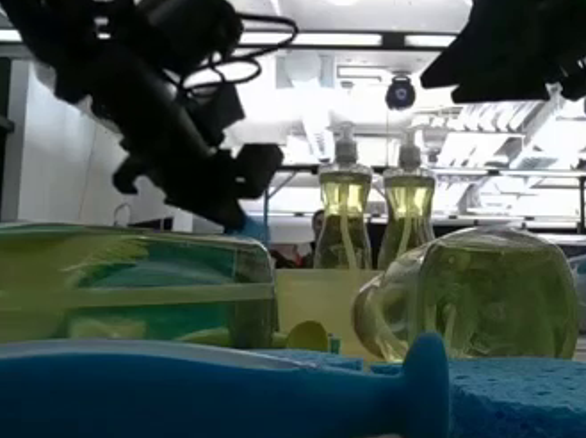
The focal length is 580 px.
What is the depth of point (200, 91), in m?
0.565
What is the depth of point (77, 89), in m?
0.435
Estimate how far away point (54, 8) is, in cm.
42.7
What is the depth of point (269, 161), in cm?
49.7
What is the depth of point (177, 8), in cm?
46.8
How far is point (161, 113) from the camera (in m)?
0.476
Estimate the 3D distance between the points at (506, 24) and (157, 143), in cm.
29.1
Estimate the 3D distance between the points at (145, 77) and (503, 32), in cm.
27.8
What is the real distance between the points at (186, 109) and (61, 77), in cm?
9.7
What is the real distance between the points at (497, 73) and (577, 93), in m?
0.119
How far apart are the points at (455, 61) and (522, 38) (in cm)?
7.9
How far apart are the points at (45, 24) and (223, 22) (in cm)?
13.4
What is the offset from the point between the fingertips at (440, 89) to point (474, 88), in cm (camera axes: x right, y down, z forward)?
3.0, -0.5, 1.4
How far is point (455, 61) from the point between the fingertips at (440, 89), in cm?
5.2
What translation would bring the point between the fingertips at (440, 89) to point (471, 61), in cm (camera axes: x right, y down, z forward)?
1.4, -0.4, -5.9
